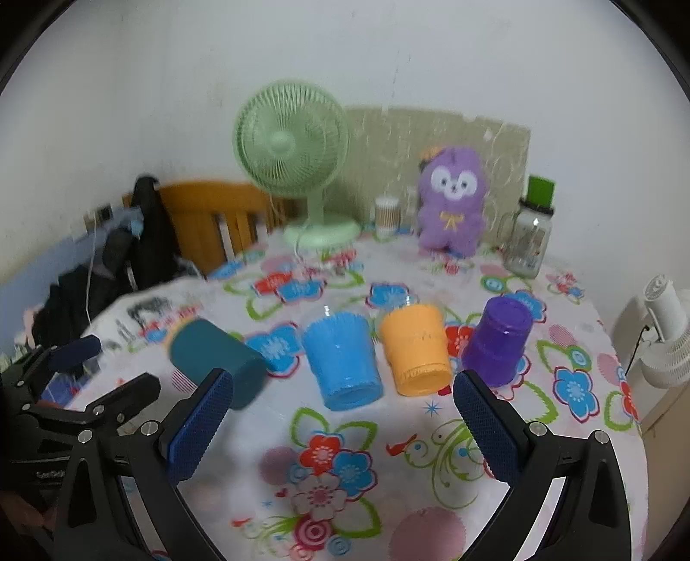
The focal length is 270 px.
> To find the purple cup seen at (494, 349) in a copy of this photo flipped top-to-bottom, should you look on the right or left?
right
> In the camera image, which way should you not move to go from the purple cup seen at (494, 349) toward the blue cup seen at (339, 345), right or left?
right
